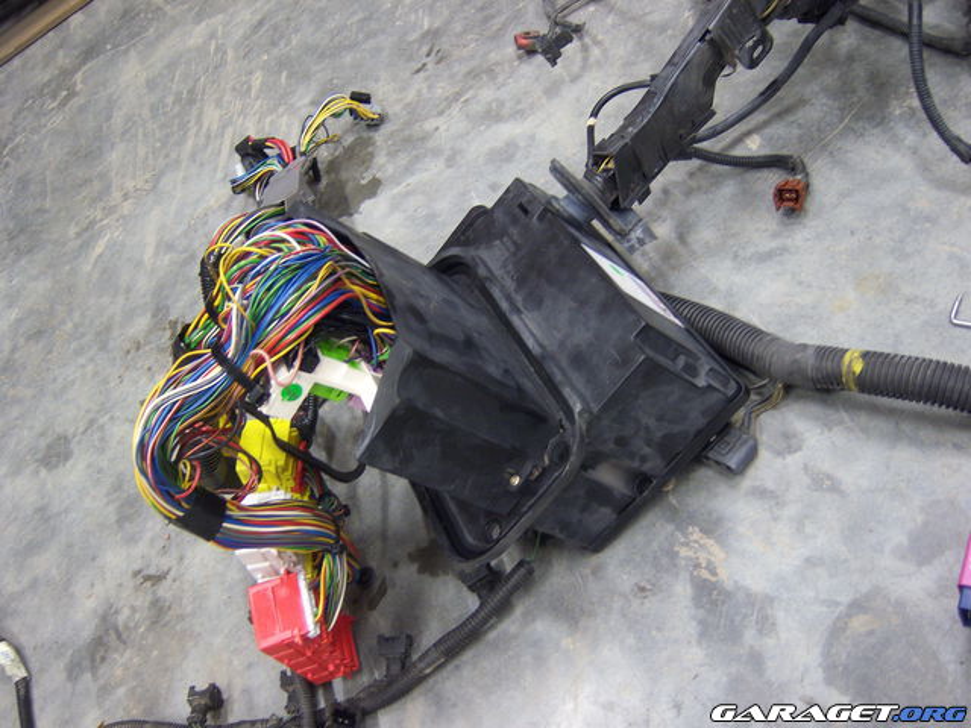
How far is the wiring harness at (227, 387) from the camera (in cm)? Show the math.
Opposite edges: (272, 207), (332, 627)
Actual size: about 31.2 cm
Size in the image = sqrt((332 - 272)^2 + (627 - 207)^2) = 424 px
Focal length: about 1010 px
Distance = focal length * actual size / size in the image = 1010 * 31.2 / 424 = 74.3 cm
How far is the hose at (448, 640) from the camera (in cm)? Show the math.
Opposite edges: (354, 715), (533, 573)
Actual size: about 16.0 cm
Size in the image = sqrt((533 - 354)^2 + (715 - 573)^2) = 228 px
Distance = focal length * actual size / size in the image = 1010 * 16.0 / 228 = 70.9 cm
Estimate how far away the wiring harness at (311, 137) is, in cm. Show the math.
Opposite edges: (229, 182), (371, 96)
Actual size: about 15.0 cm
Size in the image = sqrt((371 - 229)^2 + (182 - 96)^2) = 166 px
Distance = focal length * actual size / size in the image = 1010 * 15.0 / 166 = 91.3 cm
